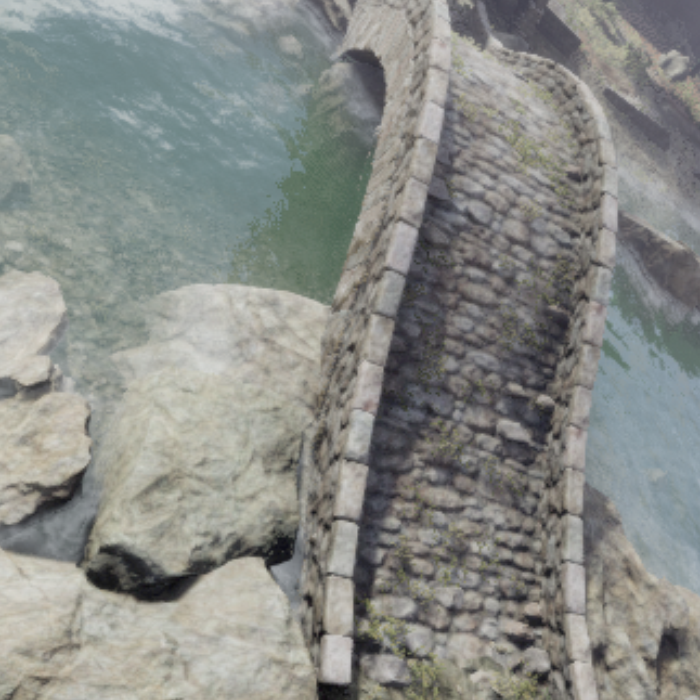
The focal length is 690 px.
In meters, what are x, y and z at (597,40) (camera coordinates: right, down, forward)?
(10.12, -12.54, 28.09)

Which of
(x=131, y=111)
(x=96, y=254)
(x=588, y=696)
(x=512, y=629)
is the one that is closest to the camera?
(x=588, y=696)

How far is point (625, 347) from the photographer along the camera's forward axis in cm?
2025

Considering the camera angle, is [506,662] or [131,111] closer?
[506,662]

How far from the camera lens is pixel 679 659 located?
11.1 metres

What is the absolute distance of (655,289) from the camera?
2094 cm

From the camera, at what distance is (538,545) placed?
10494mm

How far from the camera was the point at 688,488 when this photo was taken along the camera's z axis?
17.3 metres

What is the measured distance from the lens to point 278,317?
11126 millimetres

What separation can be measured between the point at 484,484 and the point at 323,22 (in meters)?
13.5

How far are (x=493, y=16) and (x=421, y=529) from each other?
20.5m

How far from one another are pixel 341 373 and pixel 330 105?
397 inches

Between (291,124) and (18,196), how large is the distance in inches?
295

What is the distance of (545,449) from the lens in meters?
11.2

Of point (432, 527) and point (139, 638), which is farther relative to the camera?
point (432, 527)

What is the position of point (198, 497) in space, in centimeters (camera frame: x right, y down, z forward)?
(-176, 176, 831)

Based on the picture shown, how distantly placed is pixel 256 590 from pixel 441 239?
5993mm

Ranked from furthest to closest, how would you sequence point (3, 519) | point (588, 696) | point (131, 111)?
point (131, 111)
point (588, 696)
point (3, 519)

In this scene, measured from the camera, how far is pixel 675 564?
1508 cm

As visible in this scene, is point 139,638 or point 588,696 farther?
point 588,696

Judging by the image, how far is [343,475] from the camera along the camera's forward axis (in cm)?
872

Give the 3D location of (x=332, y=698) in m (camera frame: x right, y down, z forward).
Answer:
(-0.18, 4.04, 7.85)

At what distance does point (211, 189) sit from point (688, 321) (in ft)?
53.9
